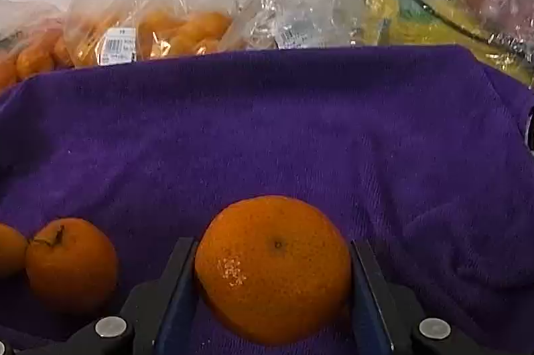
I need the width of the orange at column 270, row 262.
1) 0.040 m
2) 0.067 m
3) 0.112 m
1

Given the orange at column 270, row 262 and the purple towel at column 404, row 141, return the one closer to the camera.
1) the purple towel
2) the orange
2

